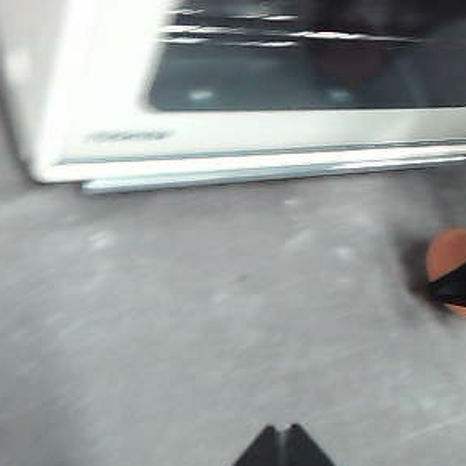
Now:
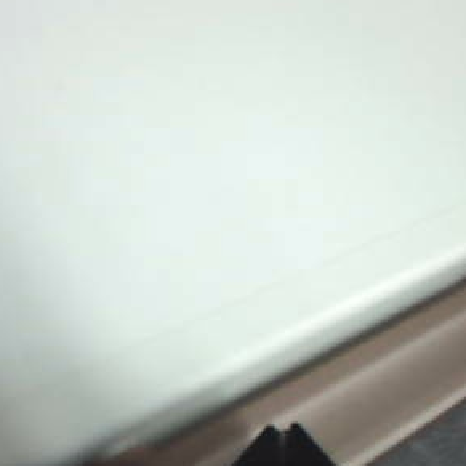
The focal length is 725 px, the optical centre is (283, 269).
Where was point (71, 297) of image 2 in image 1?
out of view
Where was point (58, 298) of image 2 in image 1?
out of view
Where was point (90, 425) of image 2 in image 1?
out of view
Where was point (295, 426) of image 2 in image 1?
on the gripper
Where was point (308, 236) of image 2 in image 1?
out of view
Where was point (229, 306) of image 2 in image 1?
out of view
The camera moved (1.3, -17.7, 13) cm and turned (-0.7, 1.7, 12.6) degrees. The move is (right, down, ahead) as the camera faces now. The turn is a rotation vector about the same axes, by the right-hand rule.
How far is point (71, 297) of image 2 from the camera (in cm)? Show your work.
In image 1: out of view, so can't triangulate
Estimated depth ≈ 14.3 cm
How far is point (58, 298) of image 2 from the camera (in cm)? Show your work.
In image 1: out of view, so can't triangulate
Estimated depth ≈ 14.2 cm
